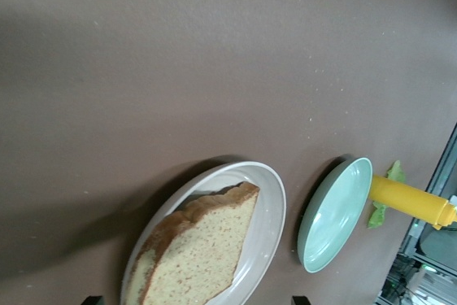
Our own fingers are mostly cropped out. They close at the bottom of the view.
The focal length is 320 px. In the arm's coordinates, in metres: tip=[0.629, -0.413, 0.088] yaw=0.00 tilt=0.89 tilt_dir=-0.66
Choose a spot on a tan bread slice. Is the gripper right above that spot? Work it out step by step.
Tan bread slice: pixel (186, 263)
Where the gripper would land: (108, 218)
Gap right in the image ≈ 0.031 m
Gap up in the image ≈ -0.035 m
Image right, in the arm's axes = (cos(yaw), sin(yaw)) = (cos(0.00), sin(0.00)) = (1.000, 0.000)
Image up, in the arm's axes = (-sin(yaw), cos(yaw)) = (0.000, 1.000)
Move = gap right × image right + gap up × image up = 0.031 × (1.000, 0.000) + (-0.035) × (0.000, 1.000) = (0.031, -0.035) m
Target = tip + move = (0.629, -0.413) + (0.031, -0.035) = (0.660, -0.448) m
Distance to move = √(0.031² + (-0.035)²) = 0.047 m
Lined up (within 0.02 m)? 0.047 ≥ 0.02, so no
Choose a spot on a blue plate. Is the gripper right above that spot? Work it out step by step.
Blue plate: pixel (334, 208)
Where the gripper would land: (108, 218)
Gap right in the image ≈ 0.370 m
Gap up in the image ≈ -0.194 m, ignoring height (the point only appears above the landing spot because of the viewpoint)
Image right, in the arm's axes = (cos(yaw), sin(yaw)) = (cos(0.00), sin(0.00)) = (1.000, 0.000)
Image up, in the arm's axes = (-sin(yaw), cos(yaw)) = (0.000, 1.000)
Move = gap right × image right + gap up × image up = 0.370 × (1.000, 0.000) + (-0.194) × (0.000, 1.000) = (0.370, -0.194) m
Target = tip + move = (0.629, -0.413) + (0.370, -0.194) = (0.999, -0.607) m
Distance to move = √(0.370² + (-0.194)²) = 0.418 m
Lined up (within 0.02 m)? 0.418 ≥ 0.02, so no
